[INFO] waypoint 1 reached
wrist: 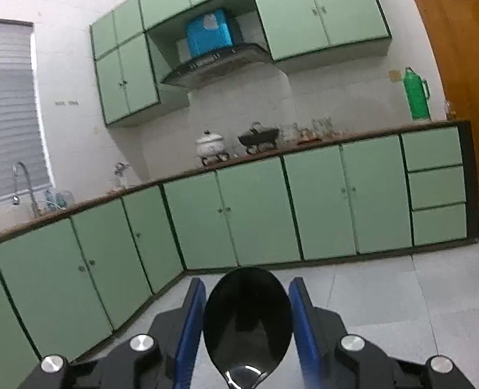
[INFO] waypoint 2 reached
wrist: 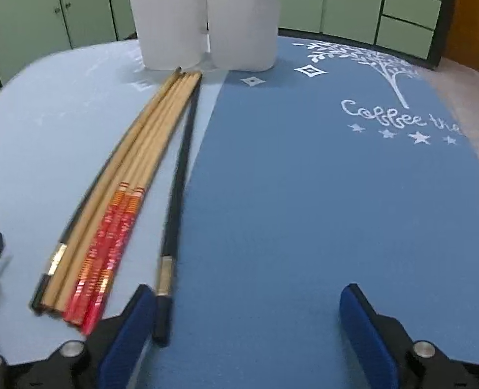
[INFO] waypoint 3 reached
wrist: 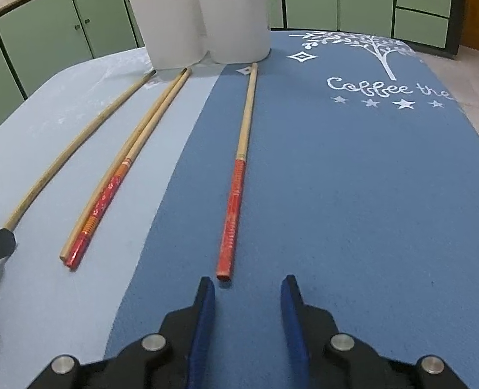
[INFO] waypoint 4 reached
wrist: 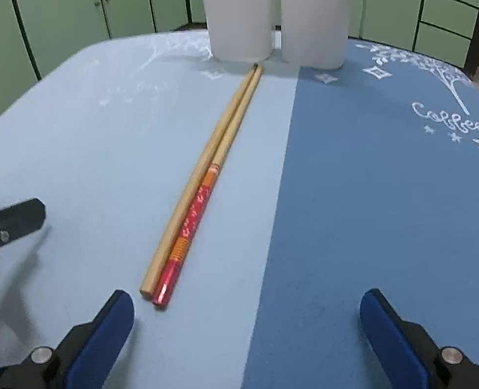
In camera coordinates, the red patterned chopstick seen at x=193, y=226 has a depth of 0.15 metres.
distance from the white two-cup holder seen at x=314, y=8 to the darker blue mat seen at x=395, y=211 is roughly 0.20 metres
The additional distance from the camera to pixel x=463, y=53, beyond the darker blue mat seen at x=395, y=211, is 1.24 metres.
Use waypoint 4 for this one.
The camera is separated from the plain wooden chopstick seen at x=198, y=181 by 0.17 metres.
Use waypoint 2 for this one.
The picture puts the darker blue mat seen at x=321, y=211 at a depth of 0.16 metres.
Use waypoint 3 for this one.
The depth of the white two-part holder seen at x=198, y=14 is 0.28 metres.
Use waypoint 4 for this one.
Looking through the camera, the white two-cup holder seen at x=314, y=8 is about 0.23 metres away.
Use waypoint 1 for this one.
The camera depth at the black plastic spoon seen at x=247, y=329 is 0.10 metres.
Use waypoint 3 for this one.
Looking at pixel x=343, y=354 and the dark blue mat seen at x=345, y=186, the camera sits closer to pixel x=343, y=354.
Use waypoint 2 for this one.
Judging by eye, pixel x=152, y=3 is 0.24 metres from the camera.
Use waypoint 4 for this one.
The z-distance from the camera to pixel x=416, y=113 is 0.22 metres.
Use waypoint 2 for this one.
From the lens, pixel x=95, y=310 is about 0.12 metres away.
